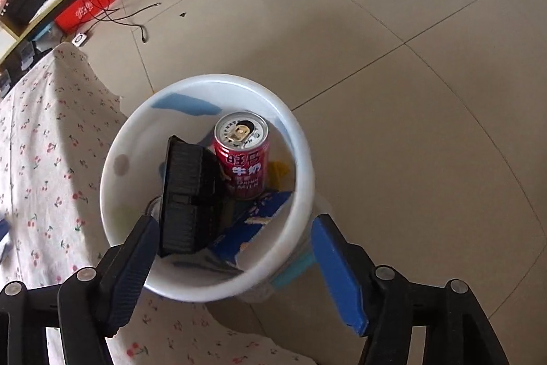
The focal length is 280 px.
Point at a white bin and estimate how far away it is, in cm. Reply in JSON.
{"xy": [127, 147], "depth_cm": 25.1}
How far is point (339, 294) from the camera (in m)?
0.076
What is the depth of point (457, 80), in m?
0.459
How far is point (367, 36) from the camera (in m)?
0.566
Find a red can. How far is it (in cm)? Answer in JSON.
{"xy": [242, 161], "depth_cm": 23.9}
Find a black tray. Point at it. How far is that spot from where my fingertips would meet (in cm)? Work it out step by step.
Where the fingertips would meet: at (238, 224), depth ≈ 12.9 cm
Black tray: at (185, 196), depth ≈ 23.9 cm
Forward = object depth - fingertip depth = 23.9 - 12.9 = 11.0 cm
Right of the fingertips ≈ -4.6 cm
Down from the fingertips ≈ 0.6 cm
Straight-line distance = √(forward² + right² + down²) = √(11.0² + (-4.6)² + 0.6²) = 11.9 cm
